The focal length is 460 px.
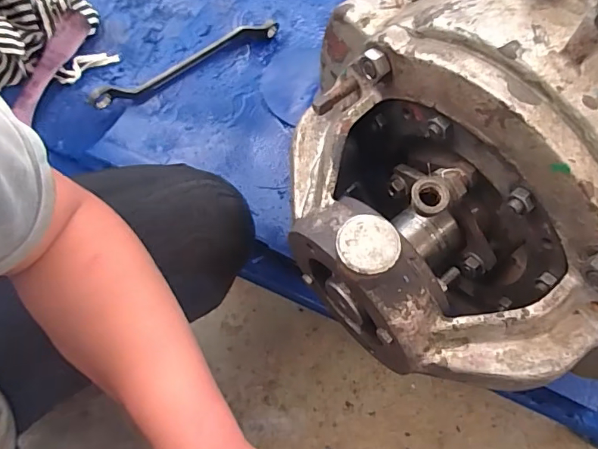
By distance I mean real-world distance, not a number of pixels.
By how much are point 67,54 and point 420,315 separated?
2.440ft

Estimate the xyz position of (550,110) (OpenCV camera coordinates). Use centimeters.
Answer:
(16.2, -7.4, 28.3)

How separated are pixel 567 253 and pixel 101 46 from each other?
80.4cm

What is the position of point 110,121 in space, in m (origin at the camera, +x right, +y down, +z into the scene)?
(-0.300, -0.165, 0.767)

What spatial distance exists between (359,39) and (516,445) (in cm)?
72.4

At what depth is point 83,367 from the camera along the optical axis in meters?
0.376

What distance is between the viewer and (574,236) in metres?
0.308

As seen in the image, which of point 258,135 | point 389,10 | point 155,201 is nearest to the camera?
point 389,10

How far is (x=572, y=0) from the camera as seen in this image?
30.1cm

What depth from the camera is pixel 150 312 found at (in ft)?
1.217

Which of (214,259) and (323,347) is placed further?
(323,347)

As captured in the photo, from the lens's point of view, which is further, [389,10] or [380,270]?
[389,10]

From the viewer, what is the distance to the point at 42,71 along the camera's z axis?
78.2cm

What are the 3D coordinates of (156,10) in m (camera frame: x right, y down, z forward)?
(-0.252, -0.382, 0.841)

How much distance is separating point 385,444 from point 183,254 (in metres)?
0.528

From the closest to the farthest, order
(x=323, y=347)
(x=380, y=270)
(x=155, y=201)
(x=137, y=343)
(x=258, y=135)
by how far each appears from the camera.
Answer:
(x=380, y=270) < (x=137, y=343) < (x=155, y=201) < (x=258, y=135) < (x=323, y=347)

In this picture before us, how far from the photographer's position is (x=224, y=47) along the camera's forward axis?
783 mm

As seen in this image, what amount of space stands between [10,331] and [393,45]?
1.620 feet

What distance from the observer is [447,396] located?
80.3 centimetres

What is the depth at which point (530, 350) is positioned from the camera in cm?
34.6

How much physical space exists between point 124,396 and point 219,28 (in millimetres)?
631

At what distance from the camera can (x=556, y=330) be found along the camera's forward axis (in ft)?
1.140

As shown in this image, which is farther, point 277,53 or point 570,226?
point 277,53
